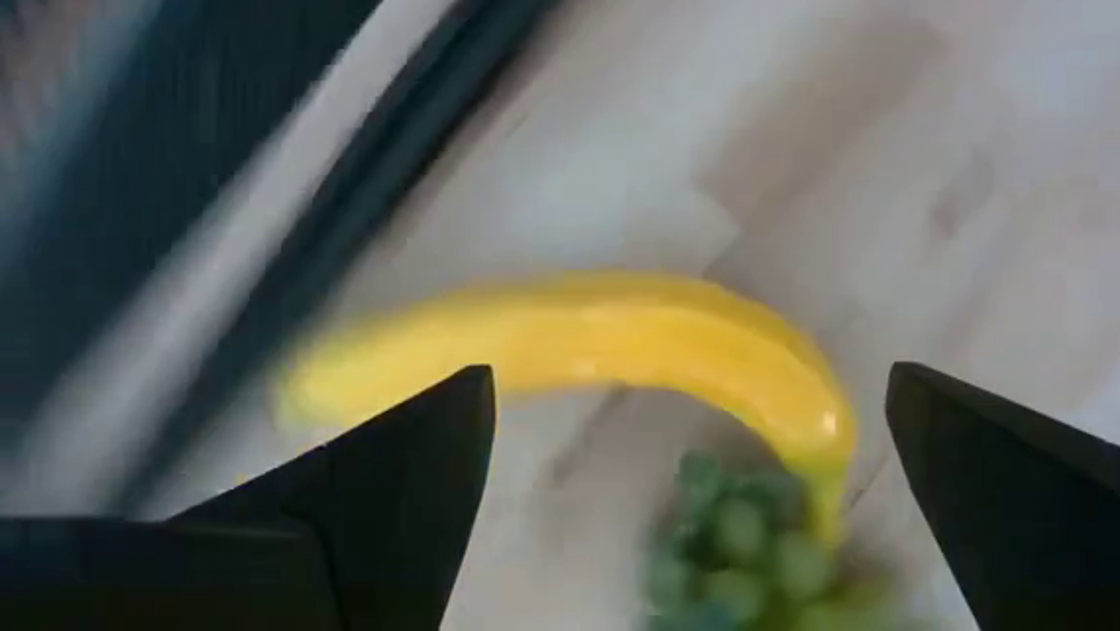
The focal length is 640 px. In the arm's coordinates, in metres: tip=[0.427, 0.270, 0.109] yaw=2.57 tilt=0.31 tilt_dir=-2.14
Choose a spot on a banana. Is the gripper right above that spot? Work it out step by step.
Banana: pixel (586, 348)
Spot straight below the gripper: (668, 339)
Error right in the image ≈ -0.024 m
Error up in the image ≈ -0.003 m
Image right, in the arm's axes = (cos(yaw), sin(yaw)) = (cos(2.57), sin(2.57)) = (-0.841, 0.541)
Image up, in the arm's axes = (-sin(yaw), cos(yaw)) = (-0.541, -0.841)
Move = error right · image right + error up · image up = -0.024 · (-0.841, 0.541) + (-0.003) · (-0.541, -0.841) = (0.022, -0.010) m
Goal = tip + move = (0.427, 0.270) + (0.022, -0.010) = (0.449, 0.260) m
Distance to move = √(0.022² + (-0.010)²) = 0.024 m
Lined up (within 0.02 m)? 0.024 ≥ 0.02, so no
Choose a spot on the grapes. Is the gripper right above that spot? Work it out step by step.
Grapes: pixel (745, 543)
Spot straight below the gripper: (668, 339)
Error right in the image ≈ 0.024 m
Error up in the image ≈ -0.065 m
Image right, in the arm's axes = (cos(yaw), sin(yaw)) = (cos(2.57), sin(2.57)) = (-0.841, 0.541)
Image up, in the arm's axes = (-sin(yaw), cos(yaw)) = (-0.541, -0.841)
Move = error right · image right + error up · image up = 0.024 · (-0.841, 0.541) + (-0.065) · (-0.541, -0.841) = (0.015, 0.068) m
Goal = tip + move = (0.427, 0.270) + (0.015, 0.068) = (0.442, 0.338) m
Distance to move = √(0.015² + 0.068²) = 0.070 m
Lined up (within 0.02 m)? 0.070 ≥ 0.02, so no
